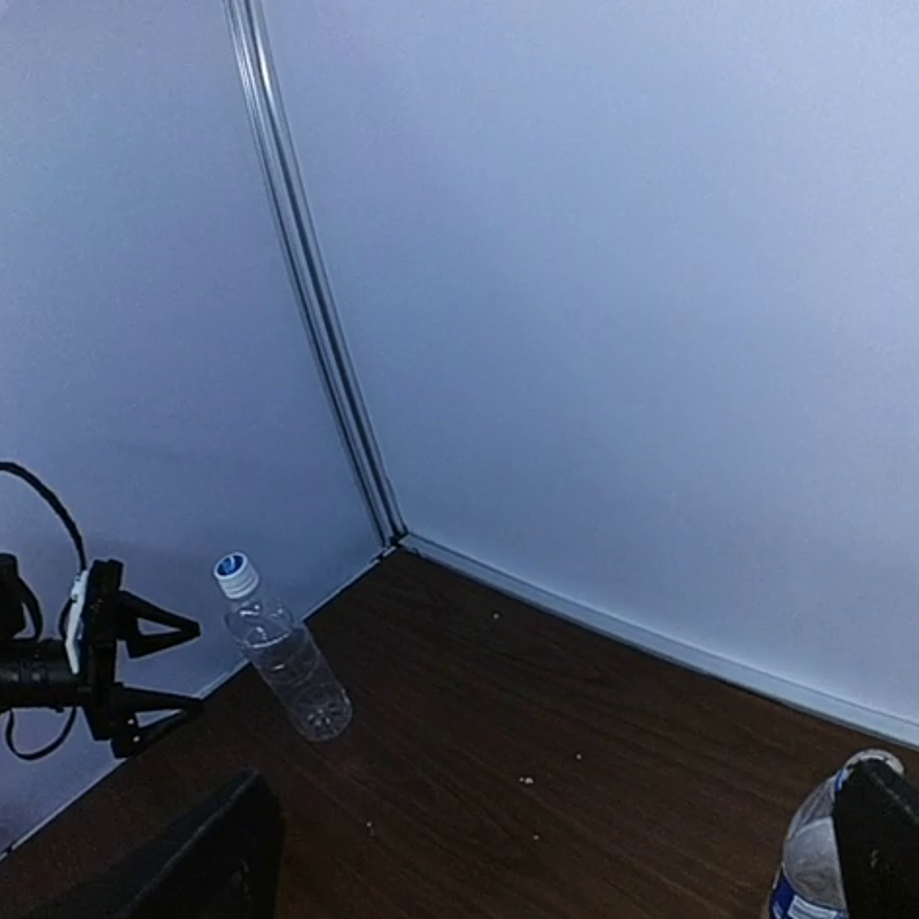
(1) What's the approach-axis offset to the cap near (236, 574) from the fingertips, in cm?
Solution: 32.9 cm
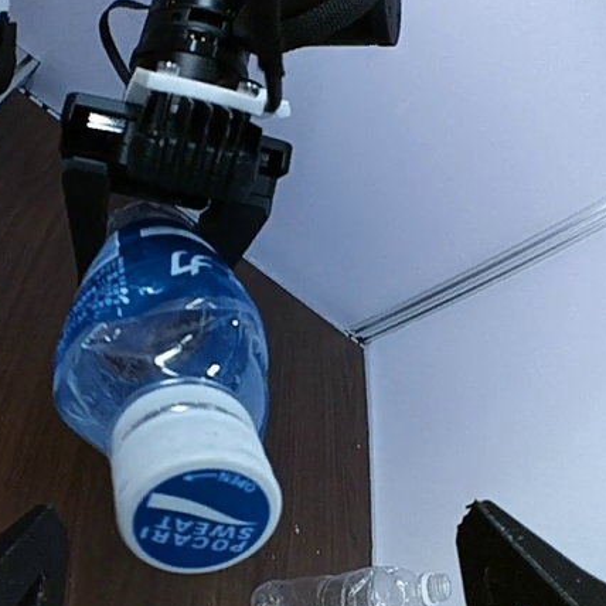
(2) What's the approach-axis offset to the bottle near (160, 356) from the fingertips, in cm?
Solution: 2.6 cm
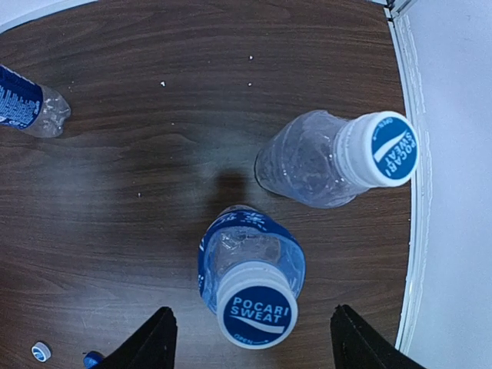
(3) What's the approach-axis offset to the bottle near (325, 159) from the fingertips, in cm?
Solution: 5.4 cm
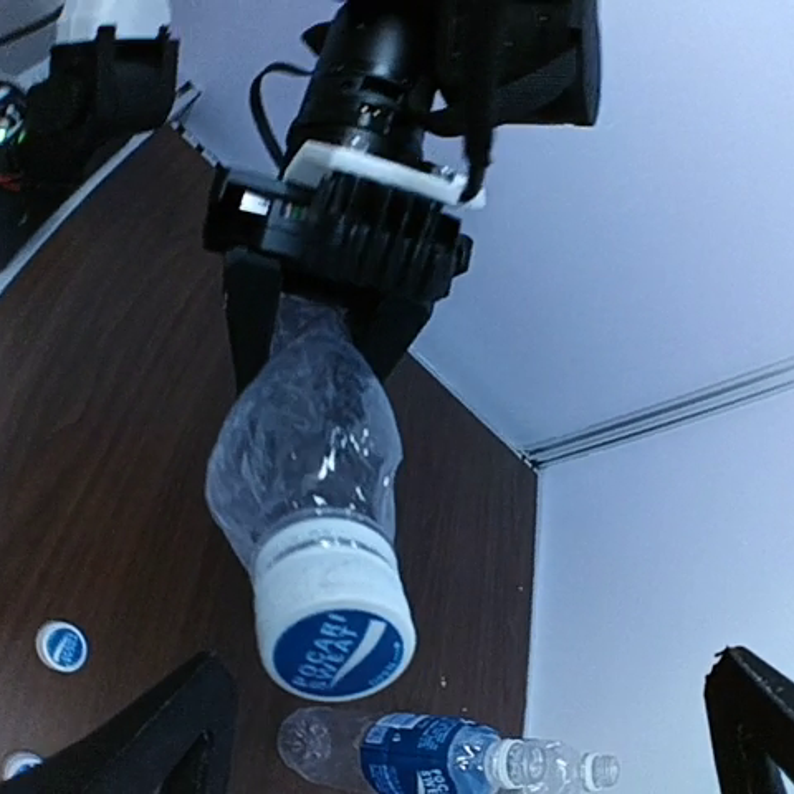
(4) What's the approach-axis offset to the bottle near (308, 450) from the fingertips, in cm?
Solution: 4.8 cm
